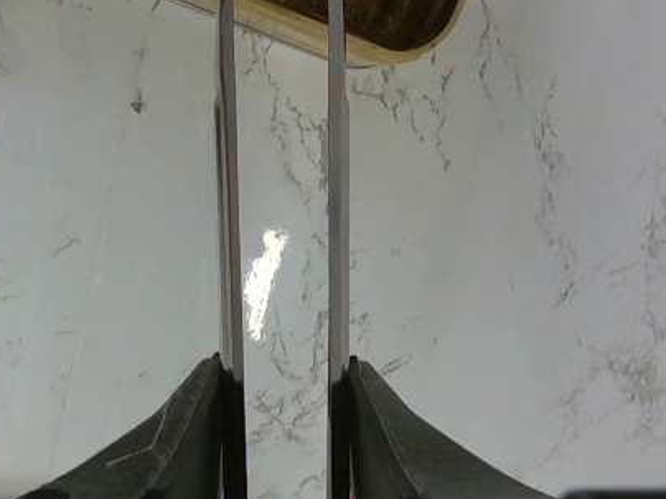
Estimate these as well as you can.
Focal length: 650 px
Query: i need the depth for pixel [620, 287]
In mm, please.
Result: 307
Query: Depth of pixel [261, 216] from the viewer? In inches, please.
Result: 10.4
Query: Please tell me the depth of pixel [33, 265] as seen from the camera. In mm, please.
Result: 248
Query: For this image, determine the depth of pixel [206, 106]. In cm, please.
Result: 24.9
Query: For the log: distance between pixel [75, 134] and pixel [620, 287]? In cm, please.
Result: 24.8
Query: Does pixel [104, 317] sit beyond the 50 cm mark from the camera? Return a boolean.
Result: False
